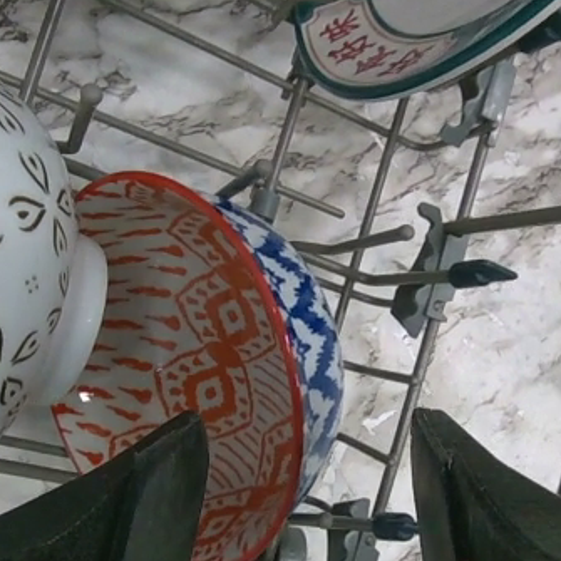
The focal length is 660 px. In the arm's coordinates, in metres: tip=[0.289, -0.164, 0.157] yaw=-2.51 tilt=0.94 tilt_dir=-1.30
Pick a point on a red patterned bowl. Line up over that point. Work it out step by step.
Red patterned bowl: at (193, 337)
Going straight down, the gripper lands at: (295, 419)
Offset right in the picture ≈ -0.004 m
Offset up in the picture ≈ 0.019 m
Picture right, in the arm's axes = (cos(yaw), sin(yaw)) = (cos(-2.51), sin(-2.51)) = (-0.807, -0.590)
Picture up, in the arm's axes = (-sin(yaw), cos(yaw)) = (0.590, -0.807)
Move = offset right * picture right + offset up * picture up = -0.004 * (-0.807, -0.590) + 0.019 * (0.590, -0.807) = (0.014, -0.013) m
Target = tip + move = (0.289, -0.164) + (0.014, -0.013) = (0.303, -0.177) m
Distance to move = sqrt(0.014^2 + (-0.013)^2) = 0.019 m
Lined up before moving (within 0.02 m)? 0.019 < 0.02, so yes
